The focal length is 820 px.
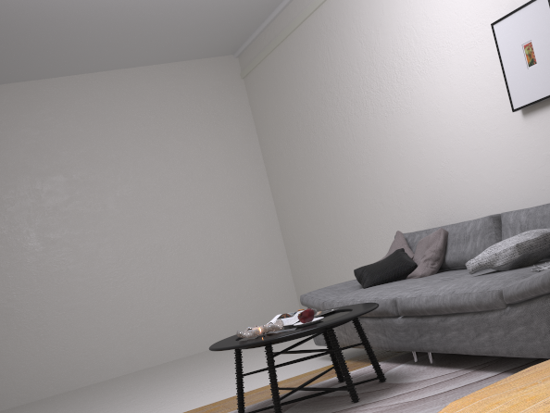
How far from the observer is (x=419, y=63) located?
6.07 meters

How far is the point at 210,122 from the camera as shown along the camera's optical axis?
9495 millimetres

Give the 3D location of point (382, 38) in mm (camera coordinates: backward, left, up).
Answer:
(-6504, -857, 1338)

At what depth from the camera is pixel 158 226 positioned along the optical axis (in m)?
9.15

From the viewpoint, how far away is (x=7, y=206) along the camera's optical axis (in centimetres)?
870

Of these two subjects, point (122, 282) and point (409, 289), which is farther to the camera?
point (122, 282)

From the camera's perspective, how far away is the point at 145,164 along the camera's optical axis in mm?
9196

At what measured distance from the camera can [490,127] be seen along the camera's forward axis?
5.41m

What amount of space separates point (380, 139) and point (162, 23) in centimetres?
249

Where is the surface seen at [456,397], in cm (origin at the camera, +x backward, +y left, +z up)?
(-361, -82, -86)

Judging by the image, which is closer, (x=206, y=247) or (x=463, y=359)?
(x=463, y=359)

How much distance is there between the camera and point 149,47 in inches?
341

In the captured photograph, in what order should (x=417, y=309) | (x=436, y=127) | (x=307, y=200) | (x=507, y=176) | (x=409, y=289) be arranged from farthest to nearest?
(x=307, y=200) > (x=436, y=127) > (x=507, y=176) > (x=409, y=289) > (x=417, y=309)

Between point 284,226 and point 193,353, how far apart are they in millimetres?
1730

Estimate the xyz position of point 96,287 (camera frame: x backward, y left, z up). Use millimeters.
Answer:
(-8863, 1850, -852)

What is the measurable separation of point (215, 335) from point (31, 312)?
74.9 inches

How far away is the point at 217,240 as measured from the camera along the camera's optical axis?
934 centimetres

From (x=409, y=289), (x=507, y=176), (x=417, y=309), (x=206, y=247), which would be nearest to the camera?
(x=417, y=309)

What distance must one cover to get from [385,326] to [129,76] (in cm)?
538

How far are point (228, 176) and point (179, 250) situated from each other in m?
1.02

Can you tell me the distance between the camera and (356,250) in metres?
7.79

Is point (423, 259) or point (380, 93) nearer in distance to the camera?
point (423, 259)

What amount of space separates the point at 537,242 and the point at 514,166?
115cm
